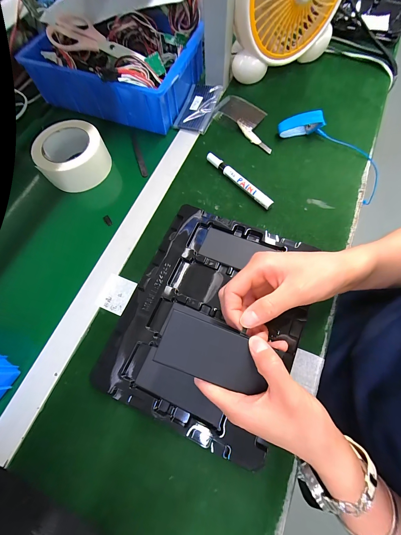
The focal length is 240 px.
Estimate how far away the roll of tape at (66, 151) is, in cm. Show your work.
Edge pixels: (54, 123), (87, 190)
Real size across the view ≈ 12.8 cm
Apparent size = √((87 - 54)² + (190 - 123)²) = 75 px
Depth = focal length · real size / apparent size = 240 · 12.8 / 75 = 41.0 cm
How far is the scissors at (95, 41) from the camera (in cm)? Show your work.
Edge pixels: (51, 43), (142, 55)
Real size across the view ≈ 16.1 cm
Apparent size = √((142 - 51)² + (55 - 43)²) = 92 px
Depth = focal length · real size / apparent size = 240 · 16.1 / 92 = 42.0 cm
